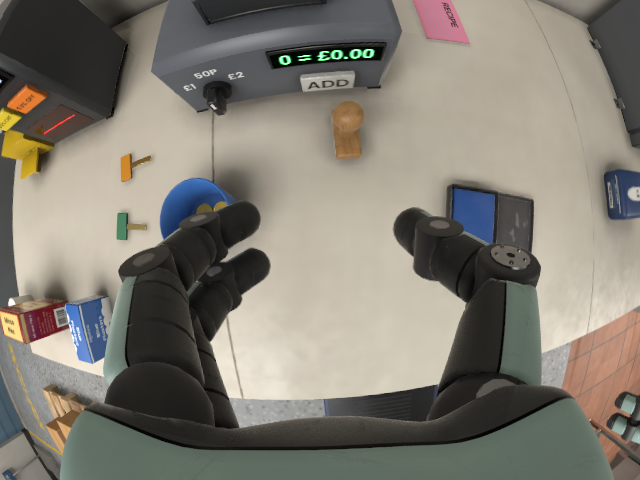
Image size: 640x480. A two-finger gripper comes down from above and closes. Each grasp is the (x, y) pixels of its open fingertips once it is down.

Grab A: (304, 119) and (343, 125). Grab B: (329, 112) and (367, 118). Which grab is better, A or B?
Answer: B

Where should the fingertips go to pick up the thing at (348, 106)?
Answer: [[323, 119], [371, 126]]

